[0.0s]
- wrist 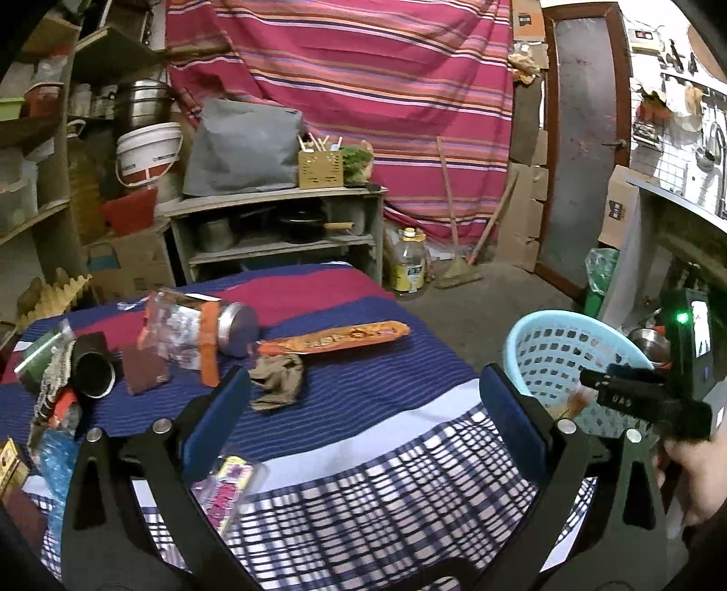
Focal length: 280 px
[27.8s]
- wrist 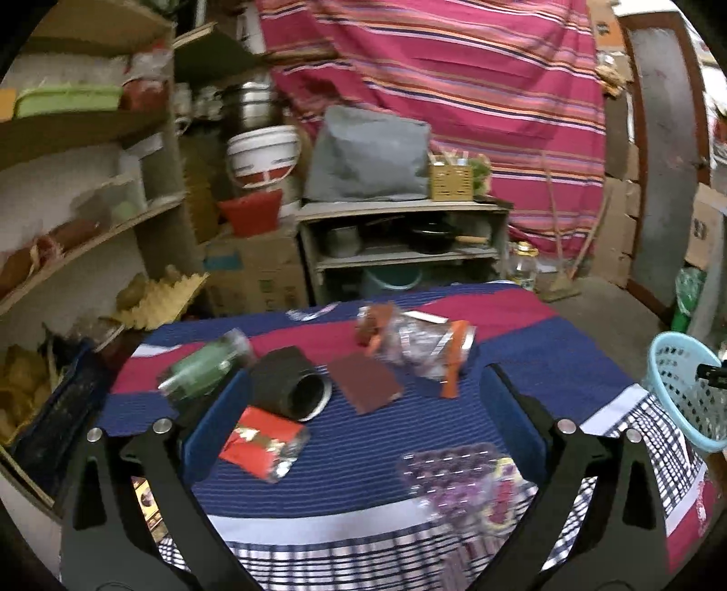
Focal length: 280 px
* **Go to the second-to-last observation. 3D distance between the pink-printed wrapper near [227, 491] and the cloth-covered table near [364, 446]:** 11 cm.
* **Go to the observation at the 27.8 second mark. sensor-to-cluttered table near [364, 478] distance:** 21 cm.
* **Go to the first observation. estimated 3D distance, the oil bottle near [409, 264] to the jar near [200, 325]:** 111 cm.
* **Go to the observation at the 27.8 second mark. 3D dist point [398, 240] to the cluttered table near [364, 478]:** 101 cm.
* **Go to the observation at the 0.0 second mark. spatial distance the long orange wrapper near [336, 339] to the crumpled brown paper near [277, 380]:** 7 cm.
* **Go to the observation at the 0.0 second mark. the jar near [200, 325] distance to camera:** 24 cm.
